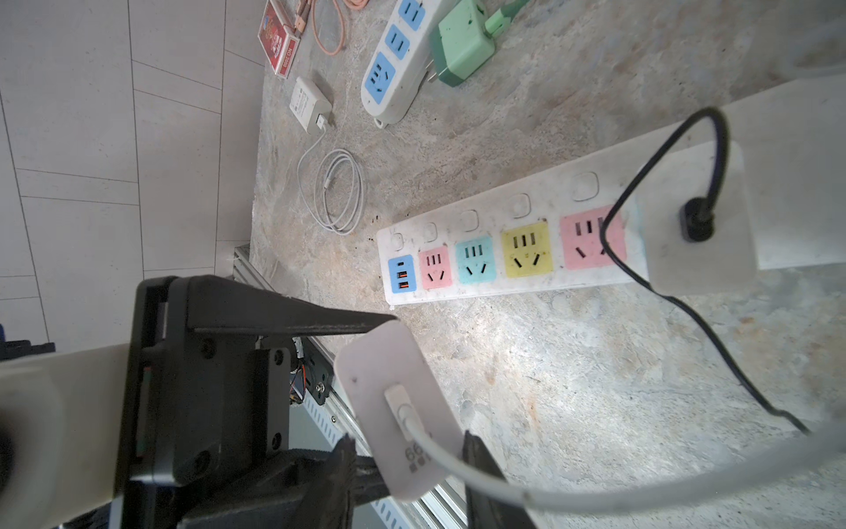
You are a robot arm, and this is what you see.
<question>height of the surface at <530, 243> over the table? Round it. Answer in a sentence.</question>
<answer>It's 3 centimeters up.</answer>
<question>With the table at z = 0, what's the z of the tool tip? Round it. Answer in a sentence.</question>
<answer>The tips are 19 centimeters up.</answer>
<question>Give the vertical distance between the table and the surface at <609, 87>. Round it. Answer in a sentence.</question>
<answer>It's 0 centimeters up.</answer>
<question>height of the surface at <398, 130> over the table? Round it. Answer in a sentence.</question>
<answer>Its height is 0 centimeters.</answer>
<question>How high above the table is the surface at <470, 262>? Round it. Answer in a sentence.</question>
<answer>Its height is 3 centimeters.</answer>
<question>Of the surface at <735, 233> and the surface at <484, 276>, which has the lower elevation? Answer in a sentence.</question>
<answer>It's the surface at <484, 276>.</answer>
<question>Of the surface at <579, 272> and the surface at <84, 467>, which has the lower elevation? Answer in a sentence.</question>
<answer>The surface at <579, 272> is lower.</answer>
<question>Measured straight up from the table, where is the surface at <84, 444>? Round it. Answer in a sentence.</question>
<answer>Its height is 26 centimeters.</answer>
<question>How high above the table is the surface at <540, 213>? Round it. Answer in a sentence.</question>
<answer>Its height is 3 centimeters.</answer>
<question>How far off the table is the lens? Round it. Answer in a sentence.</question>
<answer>The camera is at 26 centimeters.</answer>
